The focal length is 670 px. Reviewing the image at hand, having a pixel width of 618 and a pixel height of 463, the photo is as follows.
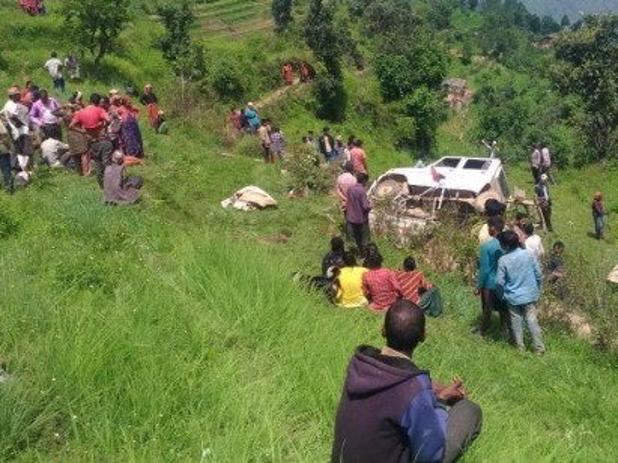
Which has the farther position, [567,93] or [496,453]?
[567,93]

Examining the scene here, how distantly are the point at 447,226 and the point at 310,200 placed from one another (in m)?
3.53

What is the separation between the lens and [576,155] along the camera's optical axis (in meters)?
29.5

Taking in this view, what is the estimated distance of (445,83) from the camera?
6234 cm

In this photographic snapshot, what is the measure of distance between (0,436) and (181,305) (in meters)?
1.83

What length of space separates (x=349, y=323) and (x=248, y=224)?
6.34 meters

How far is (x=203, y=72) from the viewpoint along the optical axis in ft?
83.2

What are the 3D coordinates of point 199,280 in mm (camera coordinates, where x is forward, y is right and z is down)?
(5539, -907, 404)

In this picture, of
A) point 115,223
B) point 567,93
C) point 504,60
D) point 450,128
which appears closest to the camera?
point 115,223

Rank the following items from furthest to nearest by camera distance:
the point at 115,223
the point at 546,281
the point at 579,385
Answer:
1. the point at 546,281
2. the point at 115,223
3. the point at 579,385

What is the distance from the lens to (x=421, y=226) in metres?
11.5

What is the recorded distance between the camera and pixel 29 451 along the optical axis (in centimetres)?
323

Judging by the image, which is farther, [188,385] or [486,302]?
[486,302]

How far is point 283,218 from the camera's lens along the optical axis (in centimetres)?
1206

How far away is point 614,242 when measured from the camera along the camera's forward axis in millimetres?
16785

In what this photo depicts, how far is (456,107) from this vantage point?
57835mm

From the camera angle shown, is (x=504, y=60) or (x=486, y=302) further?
(x=504, y=60)

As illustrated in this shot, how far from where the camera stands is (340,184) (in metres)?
11.0

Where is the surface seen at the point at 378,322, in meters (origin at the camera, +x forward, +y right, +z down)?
(6.09, 0.63, 0.83)

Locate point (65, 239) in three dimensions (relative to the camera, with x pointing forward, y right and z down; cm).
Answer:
(687, -249, 8)

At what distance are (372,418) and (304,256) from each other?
7.61 metres

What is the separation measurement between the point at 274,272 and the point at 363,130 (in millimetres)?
27505

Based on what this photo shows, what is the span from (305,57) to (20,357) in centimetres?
2924
